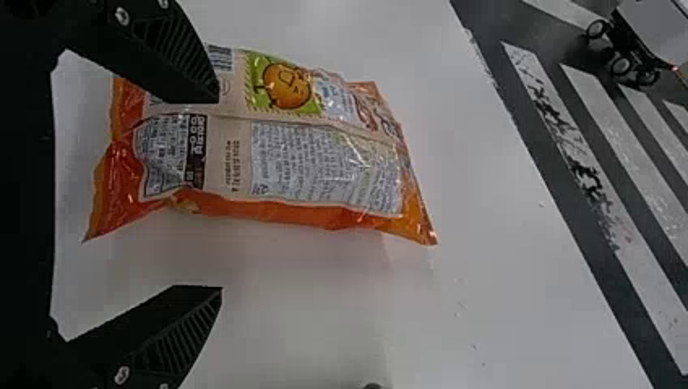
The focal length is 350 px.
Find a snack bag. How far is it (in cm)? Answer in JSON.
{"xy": [288, 154], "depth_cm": 22.1}
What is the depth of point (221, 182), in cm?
19.8
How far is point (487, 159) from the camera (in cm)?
43.0
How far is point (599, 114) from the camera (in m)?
2.803
